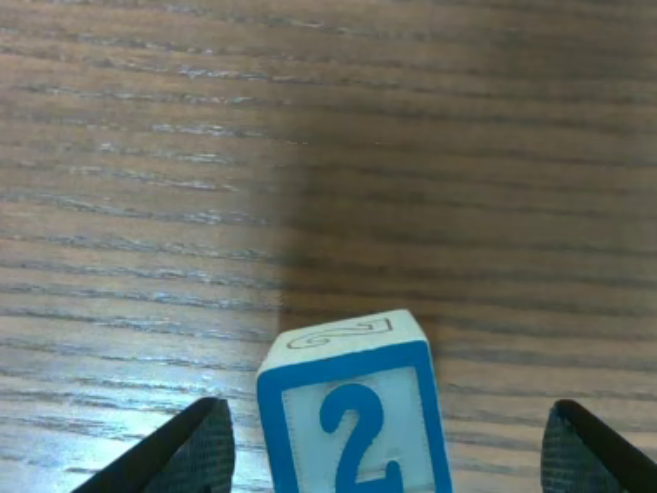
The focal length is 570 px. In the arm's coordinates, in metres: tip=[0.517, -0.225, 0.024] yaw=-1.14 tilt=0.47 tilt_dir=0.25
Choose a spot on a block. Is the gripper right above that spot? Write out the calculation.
Block: pixel (350, 405)
Spot straight below the gripper: (377, 429)
Offset right in the image ≈ -0.005 m
Offset up in the image ≈ 0.007 m
Image right, in the arm's axes = (cos(yaw), sin(yaw)) = (cos(-1.14), sin(-1.14)) = (0.418, -0.909)
Image up, in the arm's axes = (-sin(yaw), cos(yaw)) = (0.909, 0.418)
Move = offset right × image right + offset up × image up = -0.005 × (0.418, -0.909) + 0.007 × (0.909, 0.418) = (0.004, 0.007) m
Target = tip + move = (0.517, -0.225) + (0.004, 0.007) = (0.521, -0.218) m
Length of the move = √(0.004² + 0.007²) = 0.008 m
Lined up (within 0.02 m)? 0.008 < 0.02, so yes
